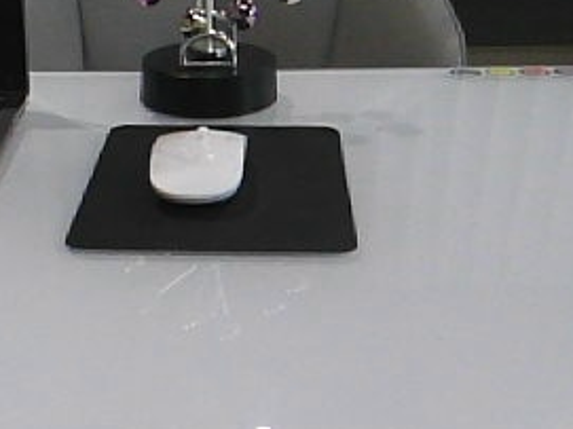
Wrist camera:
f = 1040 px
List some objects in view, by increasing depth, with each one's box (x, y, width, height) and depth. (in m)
1. white computer mouse: [150, 127, 97, 78]; 0.624 m
2. black mouse pad: [66, 125, 291, 129]; 0.633 m

